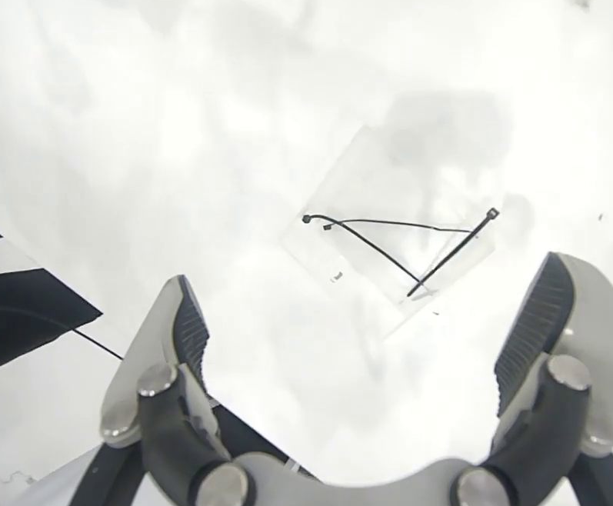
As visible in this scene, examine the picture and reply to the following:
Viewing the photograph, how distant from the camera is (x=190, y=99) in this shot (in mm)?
267

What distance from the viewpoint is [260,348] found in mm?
311

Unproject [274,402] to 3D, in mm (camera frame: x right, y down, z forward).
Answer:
(-27, 138, 323)

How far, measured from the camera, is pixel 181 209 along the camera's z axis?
1.001ft

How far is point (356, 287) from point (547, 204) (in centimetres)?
13.2

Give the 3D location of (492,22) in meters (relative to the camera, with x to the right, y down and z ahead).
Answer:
(0.095, -0.118, 0.163)

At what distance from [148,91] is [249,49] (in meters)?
0.098

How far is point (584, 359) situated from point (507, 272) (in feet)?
0.492

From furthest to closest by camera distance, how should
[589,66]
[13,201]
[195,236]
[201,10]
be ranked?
[13,201]
[195,236]
[201,10]
[589,66]

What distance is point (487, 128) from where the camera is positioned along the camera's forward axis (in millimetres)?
177

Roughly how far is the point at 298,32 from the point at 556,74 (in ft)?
0.489

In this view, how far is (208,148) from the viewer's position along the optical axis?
273mm

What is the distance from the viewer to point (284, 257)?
0.270 metres

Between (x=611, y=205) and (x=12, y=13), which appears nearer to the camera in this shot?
(x=611, y=205)

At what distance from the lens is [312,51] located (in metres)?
0.212

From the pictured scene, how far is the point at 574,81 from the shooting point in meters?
0.152

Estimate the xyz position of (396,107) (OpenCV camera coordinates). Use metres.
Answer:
(0.054, -0.087, 0.198)

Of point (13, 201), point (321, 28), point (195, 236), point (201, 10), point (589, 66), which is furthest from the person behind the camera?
point (13, 201)

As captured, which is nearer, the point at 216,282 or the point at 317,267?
the point at 317,267

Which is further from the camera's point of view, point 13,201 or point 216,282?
point 13,201

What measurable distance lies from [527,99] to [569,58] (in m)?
0.024

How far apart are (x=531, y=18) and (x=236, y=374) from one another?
342 millimetres

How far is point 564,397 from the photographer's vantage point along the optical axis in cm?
5.8
